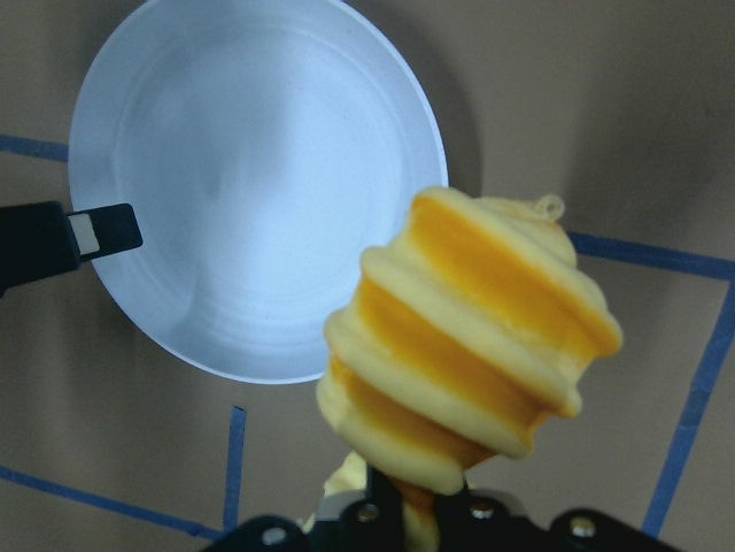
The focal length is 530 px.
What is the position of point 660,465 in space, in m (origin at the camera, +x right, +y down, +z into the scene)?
(0.151, 0.098, 0.276)

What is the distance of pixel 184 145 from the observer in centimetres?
28.5

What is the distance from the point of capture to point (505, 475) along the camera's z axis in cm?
29.6

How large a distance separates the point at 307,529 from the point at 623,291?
20.3 centimetres

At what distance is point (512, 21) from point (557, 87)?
0.04 meters

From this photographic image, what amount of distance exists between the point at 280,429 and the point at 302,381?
4.7cm

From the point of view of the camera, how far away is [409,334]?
4.56 inches

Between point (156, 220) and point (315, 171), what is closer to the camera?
point (315, 171)

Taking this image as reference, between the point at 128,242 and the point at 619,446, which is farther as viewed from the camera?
the point at 619,446

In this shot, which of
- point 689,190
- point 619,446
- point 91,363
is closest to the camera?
point 689,190

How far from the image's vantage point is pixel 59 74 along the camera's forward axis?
0.29 m

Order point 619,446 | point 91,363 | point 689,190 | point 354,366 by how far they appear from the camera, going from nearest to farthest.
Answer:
1. point 354,366
2. point 689,190
3. point 619,446
4. point 91,363

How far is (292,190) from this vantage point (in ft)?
0.92

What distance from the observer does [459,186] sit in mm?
264

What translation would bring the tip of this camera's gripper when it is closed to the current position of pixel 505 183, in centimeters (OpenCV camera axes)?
(5.4, -10.3, 9.9)

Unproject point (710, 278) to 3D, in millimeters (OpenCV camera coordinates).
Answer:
(160, 1, 250)

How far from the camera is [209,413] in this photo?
1.069 feet

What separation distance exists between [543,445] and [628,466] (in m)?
0.04

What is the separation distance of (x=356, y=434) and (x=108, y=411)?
0.28 meters

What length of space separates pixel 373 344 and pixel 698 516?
26.1 cm

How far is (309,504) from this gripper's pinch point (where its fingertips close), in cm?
19.2

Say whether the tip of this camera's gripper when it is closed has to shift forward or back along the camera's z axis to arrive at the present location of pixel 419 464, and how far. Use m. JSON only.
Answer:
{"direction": "back", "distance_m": 0.045}

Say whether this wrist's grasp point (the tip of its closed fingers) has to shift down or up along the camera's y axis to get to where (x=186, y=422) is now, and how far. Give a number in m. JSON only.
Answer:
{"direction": "down", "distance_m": 0.033}

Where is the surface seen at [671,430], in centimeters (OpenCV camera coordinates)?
(15.3, 7.9, 27.1)

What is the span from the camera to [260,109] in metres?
0.27

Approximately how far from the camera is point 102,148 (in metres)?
0.28

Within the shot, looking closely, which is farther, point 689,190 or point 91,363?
point 91,363
